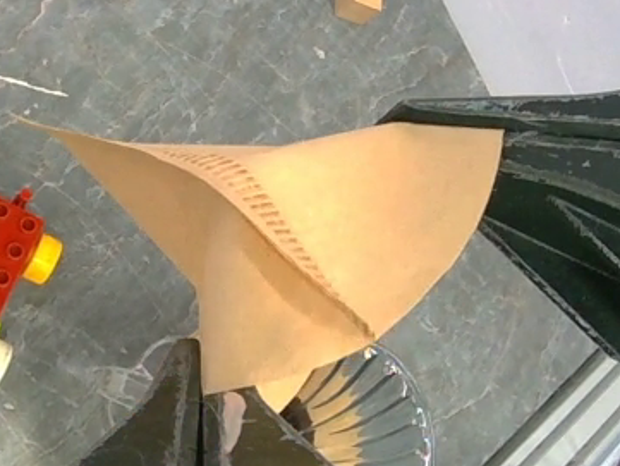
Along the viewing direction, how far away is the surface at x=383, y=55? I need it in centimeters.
Approx. 59.7 cm
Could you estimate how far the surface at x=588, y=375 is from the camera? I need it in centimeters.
Approx. 65.4 cm
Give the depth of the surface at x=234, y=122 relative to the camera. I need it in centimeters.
Approx. 50.6 cm
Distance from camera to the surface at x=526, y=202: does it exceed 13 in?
No
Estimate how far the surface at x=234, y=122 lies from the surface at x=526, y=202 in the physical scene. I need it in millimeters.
Approx. 364 mm
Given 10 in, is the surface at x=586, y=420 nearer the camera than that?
No
